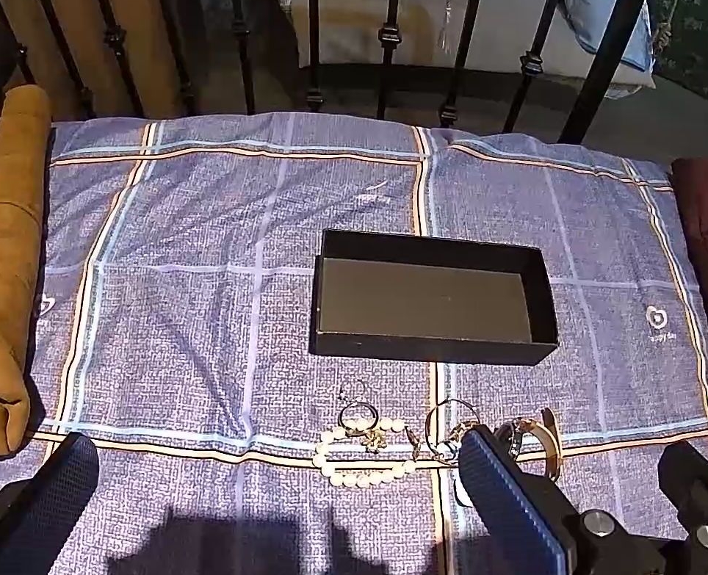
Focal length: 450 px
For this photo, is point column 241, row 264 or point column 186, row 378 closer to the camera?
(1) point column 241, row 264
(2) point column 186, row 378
(2)
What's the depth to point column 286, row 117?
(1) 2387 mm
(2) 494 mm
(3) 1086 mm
(2)
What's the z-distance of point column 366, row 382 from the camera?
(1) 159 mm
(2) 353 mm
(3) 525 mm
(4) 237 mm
(2)
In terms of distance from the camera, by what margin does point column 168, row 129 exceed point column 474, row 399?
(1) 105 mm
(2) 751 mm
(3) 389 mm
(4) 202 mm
(1)
